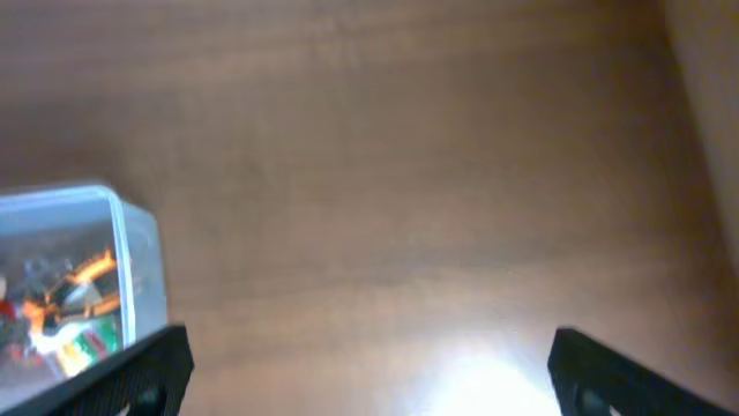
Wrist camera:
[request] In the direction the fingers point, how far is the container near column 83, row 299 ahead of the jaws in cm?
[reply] 21.9
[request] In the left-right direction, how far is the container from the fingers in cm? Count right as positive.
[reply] -27.8
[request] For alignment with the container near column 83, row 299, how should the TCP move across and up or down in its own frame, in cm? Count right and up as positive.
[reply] -27.8, -16.3
